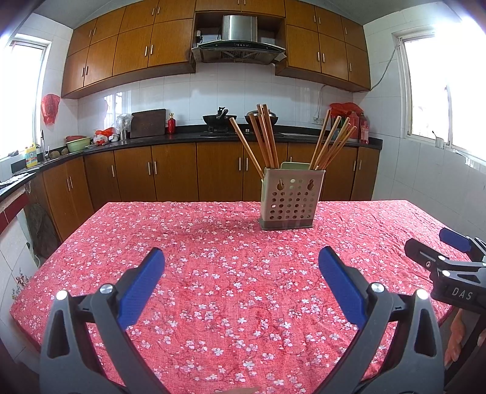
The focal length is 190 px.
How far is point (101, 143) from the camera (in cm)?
152.3
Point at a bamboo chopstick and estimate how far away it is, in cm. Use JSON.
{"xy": [257, 129], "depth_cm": 30.6}
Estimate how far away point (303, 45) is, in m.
1.32
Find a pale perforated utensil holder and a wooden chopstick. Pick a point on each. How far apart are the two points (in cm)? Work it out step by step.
Pale perforated utensil holder: pixel (291, 193), depth ~ 38.7 cm
Wooden chopstick: pixel (260, 173), depth ~ 37.6 cm
Difference across the image ~ 7.8 cm
Depth difference = 38.7 - 37.6 = 1.1 cm
Total distance = sqrt(difference across the image**2 + depth difference**2) = sqrt(7.8**2 + 1.1**2) = 7.9 cm
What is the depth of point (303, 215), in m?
0.41
